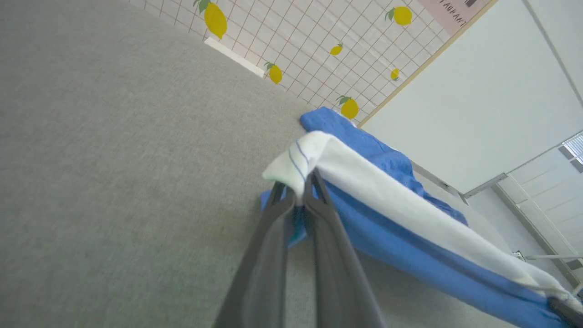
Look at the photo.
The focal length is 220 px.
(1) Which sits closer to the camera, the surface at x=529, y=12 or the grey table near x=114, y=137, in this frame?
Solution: The grey table near x=114, y=137.
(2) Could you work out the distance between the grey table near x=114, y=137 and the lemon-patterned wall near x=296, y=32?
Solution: Approximately 71.2 cm.
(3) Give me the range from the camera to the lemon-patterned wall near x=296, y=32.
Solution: Approximately 73.3 cm.
